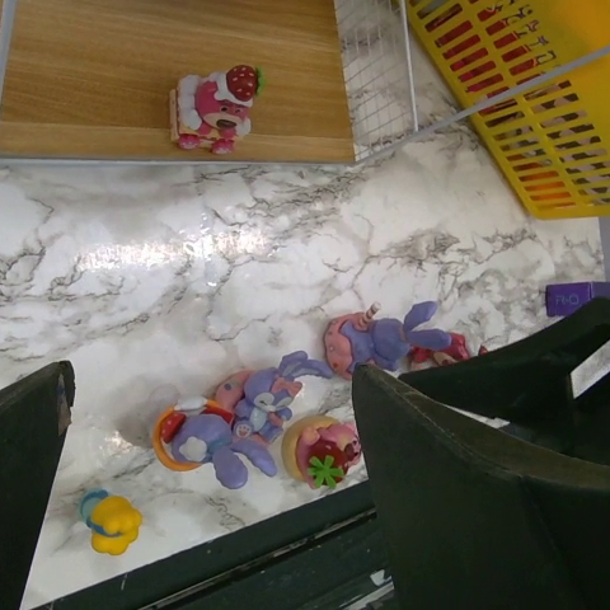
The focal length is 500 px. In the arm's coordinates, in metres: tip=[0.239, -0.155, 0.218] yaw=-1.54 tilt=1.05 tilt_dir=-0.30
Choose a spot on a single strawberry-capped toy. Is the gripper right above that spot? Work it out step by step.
Single strawberry-capped toy: at (219, 104)
Going straight down, the gripper lands at: (73, 364)
Offset right in the picture ≈ 0.073 m
Offset up in the picture ≈ 0.164 m
Picture right, in the arm's axes = (cos(yaw), sin(yaw)) = (cos(-1.54), sin(-1.54)) = (0.031, -1.000)
Picture up, in the arm's axes = (-sin(yaw), cos(yaw)) = (1.000, 0.031)
Move = offset right × picture right + offset up × picture up = 0.073 × (0.031, -1.000) + 0.164 × (1.000, 0.031) = (0.166, -0.068) m
New position = tip + move = (0.239, -0.155) + (0.166, -0.068) = (0.405, -0.223) m
Length of the move = √(0.166² + (-0.068)²) = 0.179 m
Lined up (within 0.02 m)? 0.179 ≥ 0.02, so no
